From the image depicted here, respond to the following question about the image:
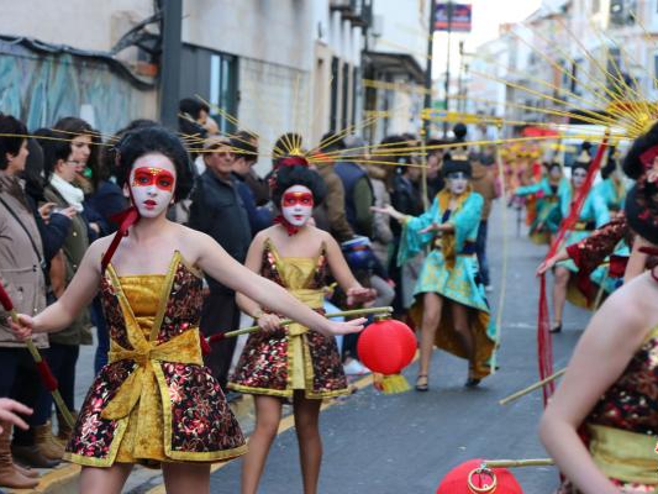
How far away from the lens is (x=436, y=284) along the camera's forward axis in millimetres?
11047

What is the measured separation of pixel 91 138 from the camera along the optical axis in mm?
8187

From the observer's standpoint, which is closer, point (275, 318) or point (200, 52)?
point (275, 318)

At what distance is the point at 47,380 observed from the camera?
5394mm

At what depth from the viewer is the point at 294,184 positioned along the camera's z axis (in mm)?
7287

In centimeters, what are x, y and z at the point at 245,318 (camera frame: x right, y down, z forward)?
(-84, 71, 1399)

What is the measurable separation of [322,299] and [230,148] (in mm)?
961

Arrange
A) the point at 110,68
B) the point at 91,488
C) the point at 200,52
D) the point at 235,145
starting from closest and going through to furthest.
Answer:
the point at 91,488 → the point at 235,145 → the point at 110,68 → the point at 200,52

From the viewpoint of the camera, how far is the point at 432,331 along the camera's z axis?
10977 millimetres

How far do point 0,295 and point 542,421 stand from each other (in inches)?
94.9

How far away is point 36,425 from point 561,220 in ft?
36.4

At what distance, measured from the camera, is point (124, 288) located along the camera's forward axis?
5125 millimetres

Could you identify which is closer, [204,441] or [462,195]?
[204,441]

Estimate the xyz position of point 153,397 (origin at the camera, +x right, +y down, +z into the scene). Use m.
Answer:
(-0.64, 0.54, 5.05)

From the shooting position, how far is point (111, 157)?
23.4 feet

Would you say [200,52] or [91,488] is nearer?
[91,488]

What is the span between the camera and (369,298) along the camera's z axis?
6748 mm

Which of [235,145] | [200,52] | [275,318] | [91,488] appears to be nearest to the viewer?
[91,488]

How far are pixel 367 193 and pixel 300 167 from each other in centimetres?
440

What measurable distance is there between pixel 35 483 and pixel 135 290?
7.27 ft

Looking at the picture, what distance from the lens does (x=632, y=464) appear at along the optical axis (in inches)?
136

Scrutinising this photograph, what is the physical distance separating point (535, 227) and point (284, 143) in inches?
493

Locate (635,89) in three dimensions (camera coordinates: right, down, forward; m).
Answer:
(1.35, -0.70, 6.13)
